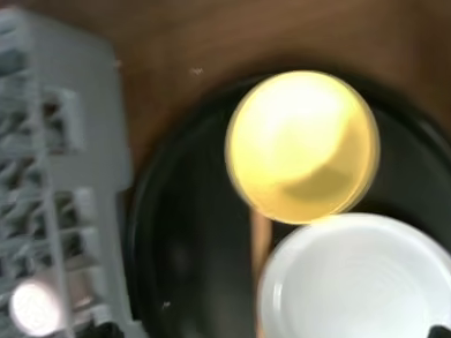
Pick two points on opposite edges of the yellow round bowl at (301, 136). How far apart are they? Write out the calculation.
Physical size ≈ 12.2 cm
Opposite edges: (302, 72), (302, 223)
Size in the image = 223 − 72 = 151 px
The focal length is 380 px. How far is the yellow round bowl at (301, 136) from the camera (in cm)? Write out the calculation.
Distance from the camera = focal length × physical size / size in the image = 380 × 12.2 / 151 = 30.7 cm
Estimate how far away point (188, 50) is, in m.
0.384
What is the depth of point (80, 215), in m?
0.369
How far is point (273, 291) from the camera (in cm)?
36.5
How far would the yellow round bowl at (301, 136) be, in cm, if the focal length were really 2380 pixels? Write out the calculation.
Distance from the camera = focal length × physical size / size in the image = 2380 × 12.2 / 151 = 192.3 cm
